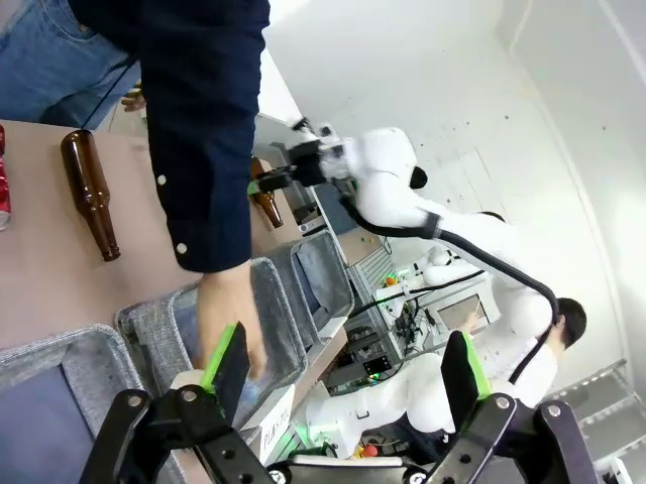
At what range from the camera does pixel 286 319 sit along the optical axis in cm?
64.7

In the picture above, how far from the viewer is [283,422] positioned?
558 millimetres

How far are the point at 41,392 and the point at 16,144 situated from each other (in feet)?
1.027

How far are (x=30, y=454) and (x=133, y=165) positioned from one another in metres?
0.468

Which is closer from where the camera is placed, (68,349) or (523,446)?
(523,446)

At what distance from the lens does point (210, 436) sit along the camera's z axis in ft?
0.264

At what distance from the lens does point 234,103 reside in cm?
32.1

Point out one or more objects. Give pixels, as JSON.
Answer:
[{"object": "red can", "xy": [3, 193]}]

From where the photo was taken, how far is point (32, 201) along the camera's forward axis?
1.196 feet

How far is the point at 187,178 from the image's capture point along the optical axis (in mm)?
340

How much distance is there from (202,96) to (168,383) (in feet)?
1.065

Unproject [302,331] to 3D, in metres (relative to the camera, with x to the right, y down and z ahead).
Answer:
(-0.025, 0.159, 0.703)

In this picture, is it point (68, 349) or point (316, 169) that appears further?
point (316, 169)

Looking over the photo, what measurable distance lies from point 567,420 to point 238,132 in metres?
0.344

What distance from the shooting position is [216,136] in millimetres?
327

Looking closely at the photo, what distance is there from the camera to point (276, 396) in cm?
56.6

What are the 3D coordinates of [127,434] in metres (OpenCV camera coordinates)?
(-0.046, 0.046, 0.074)

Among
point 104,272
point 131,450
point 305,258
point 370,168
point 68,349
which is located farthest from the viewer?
point 305,258
